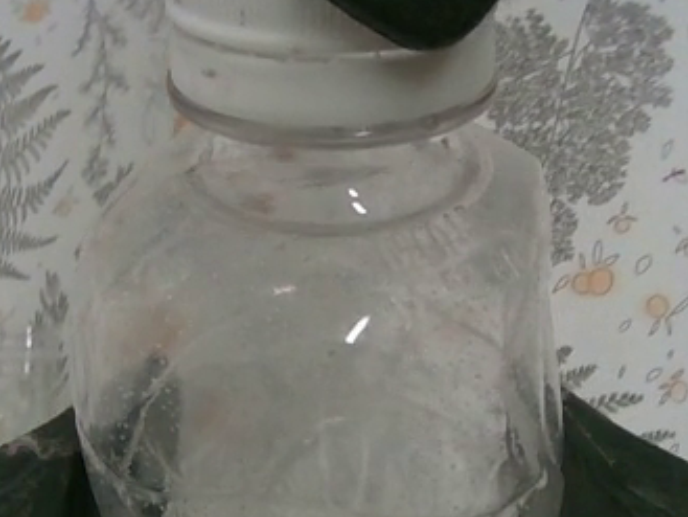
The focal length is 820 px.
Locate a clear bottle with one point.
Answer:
[310, 398]

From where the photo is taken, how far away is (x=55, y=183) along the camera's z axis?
1.501 feet

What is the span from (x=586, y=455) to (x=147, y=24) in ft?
1.33

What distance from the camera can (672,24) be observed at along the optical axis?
13.47 inches

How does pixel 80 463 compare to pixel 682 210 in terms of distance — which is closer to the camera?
pixel 80 463

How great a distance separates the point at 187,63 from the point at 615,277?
0.29 metres

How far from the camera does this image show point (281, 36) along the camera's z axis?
0.07 metres

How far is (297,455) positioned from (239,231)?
2.2 cm

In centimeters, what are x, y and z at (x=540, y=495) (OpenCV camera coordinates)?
(2.3, 2.7, 9.4)

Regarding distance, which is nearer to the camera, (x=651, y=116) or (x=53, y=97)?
(x=651, y=116)

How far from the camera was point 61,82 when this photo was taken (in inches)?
18.39

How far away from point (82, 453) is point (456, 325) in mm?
45

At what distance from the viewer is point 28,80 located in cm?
47.7

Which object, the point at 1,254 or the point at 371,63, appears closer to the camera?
the point at 371,63

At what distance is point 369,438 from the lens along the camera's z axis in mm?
77

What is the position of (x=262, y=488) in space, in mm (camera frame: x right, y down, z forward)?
(-8, 22, 78)

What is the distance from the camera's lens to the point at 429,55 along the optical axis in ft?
0.22

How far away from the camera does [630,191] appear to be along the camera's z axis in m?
0.34
